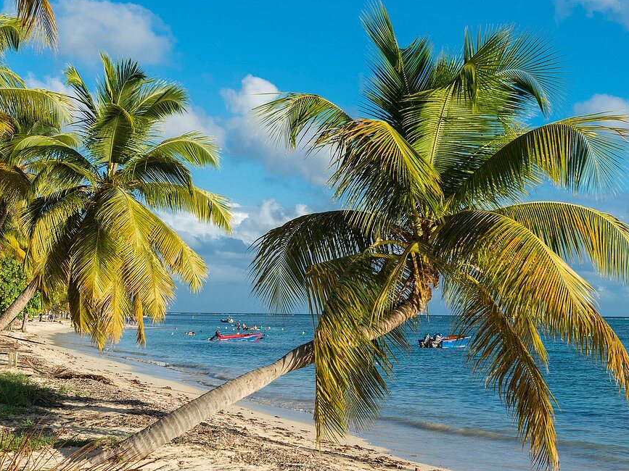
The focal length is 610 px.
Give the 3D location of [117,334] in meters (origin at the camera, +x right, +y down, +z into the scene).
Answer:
(-3.81, 1.92, 11.68)

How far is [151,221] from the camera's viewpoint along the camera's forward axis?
476 inches

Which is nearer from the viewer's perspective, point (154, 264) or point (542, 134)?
point (542, 134)

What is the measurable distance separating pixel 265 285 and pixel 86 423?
454 centimetres

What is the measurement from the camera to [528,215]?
709cm

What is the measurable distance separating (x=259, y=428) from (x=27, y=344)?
26.1 meters

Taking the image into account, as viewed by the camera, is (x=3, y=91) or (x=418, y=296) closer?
(x=418, y=296)

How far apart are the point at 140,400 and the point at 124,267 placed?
3944 mm

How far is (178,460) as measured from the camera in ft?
26.7

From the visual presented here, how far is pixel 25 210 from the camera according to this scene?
13.9m

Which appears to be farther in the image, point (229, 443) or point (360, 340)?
point (229, 443)

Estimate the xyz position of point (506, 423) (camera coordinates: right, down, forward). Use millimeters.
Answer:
(5532, 5417, 17440)

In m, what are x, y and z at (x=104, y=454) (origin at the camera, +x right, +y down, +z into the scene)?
(-2.46, 2.57, 7.05)

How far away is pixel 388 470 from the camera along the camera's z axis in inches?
396

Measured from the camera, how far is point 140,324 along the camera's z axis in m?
12.5

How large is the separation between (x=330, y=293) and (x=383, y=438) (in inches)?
362

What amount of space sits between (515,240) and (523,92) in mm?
2879

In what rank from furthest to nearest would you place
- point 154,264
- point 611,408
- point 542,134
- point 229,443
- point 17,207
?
point 611,408, point 17,207, point 154,264, point 229,443, point 542,134

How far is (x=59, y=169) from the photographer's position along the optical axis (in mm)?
12185

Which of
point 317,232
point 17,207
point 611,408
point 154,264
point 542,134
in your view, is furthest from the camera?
point 611,408

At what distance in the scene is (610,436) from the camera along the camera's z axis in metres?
16.3

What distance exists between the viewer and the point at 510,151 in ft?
22.1

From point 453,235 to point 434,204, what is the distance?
662 millimetres
